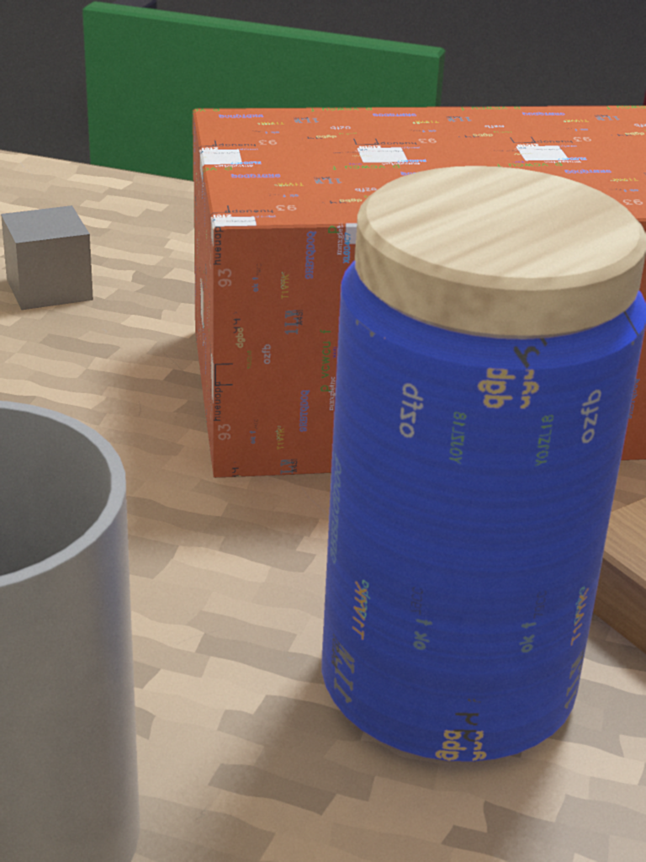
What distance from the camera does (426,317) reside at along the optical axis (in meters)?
0.310

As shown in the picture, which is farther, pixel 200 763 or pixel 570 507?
pixel 200 763

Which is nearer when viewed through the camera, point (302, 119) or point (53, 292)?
point (302, 119)

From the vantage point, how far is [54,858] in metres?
0.315

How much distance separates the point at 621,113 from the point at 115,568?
0.331m

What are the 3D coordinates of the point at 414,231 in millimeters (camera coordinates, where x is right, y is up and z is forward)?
(21, 46, 319)

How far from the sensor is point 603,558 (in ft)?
1.384

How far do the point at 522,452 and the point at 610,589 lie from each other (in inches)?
4.70

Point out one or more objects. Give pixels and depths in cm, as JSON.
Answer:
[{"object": "block", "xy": [47, 257], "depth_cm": 58.1}]

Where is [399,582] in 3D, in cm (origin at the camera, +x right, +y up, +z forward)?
(1.9, -3.8, 34.7)

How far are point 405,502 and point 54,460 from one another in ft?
0.274

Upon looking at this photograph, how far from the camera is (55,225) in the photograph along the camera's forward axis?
58.9 centimetres

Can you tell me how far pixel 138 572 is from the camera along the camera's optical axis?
1.455 ft

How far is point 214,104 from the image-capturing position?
76.03 inches

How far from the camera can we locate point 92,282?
59.5 centimetres

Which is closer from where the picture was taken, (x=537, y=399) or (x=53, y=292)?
(x=537, y=399)

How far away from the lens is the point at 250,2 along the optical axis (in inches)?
148.51

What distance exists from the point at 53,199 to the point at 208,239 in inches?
9.71
